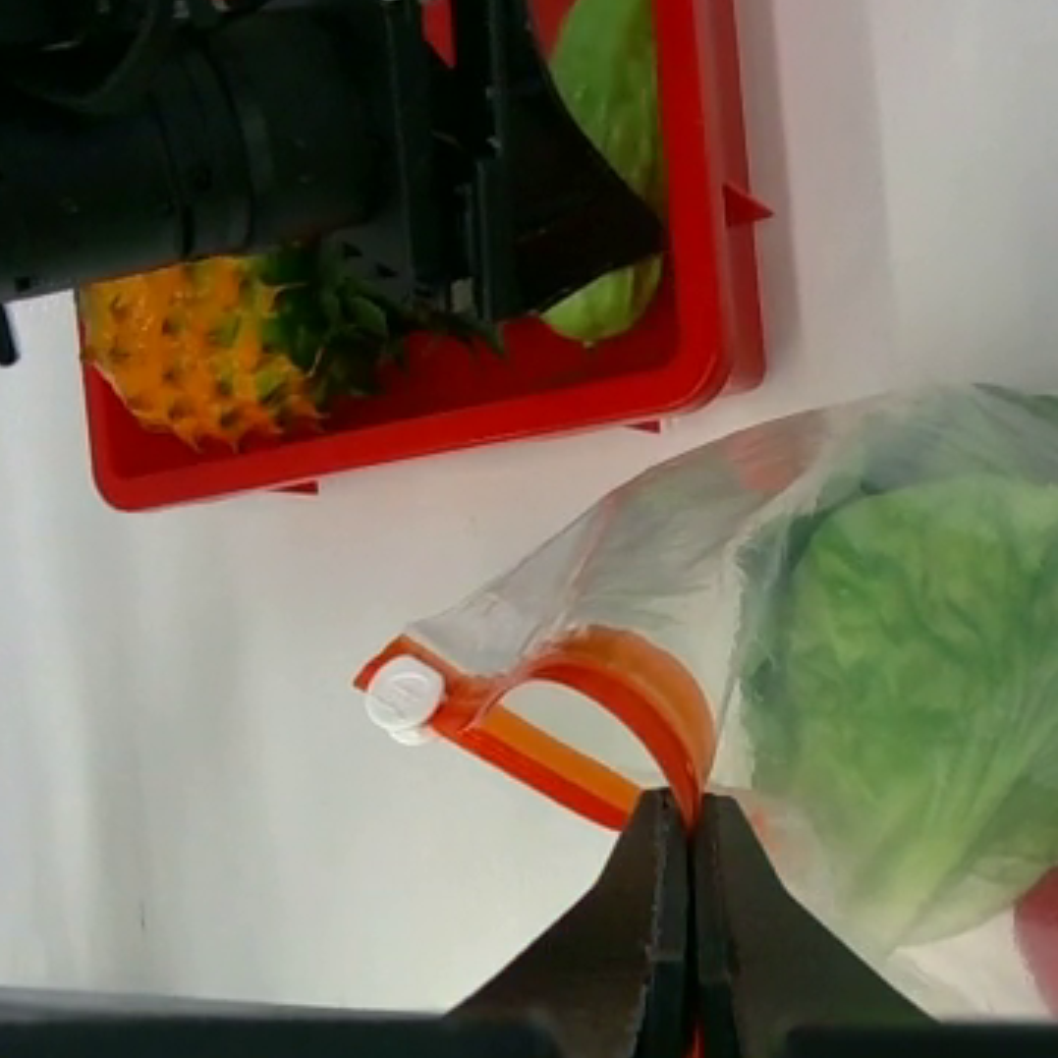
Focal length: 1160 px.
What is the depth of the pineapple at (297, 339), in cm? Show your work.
Real size ≈ 12.5 cm
Edges: (101, 373), (421, 319)
Size in the image = √((421 - 101)² + (373 - 319)²) = 325 px
Distance from the camera = focal length × real size / size in the image = 1160 × 12.5 / 325 = 44.6 cm
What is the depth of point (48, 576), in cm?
61.5
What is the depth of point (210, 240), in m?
0.28
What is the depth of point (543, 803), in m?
0.48
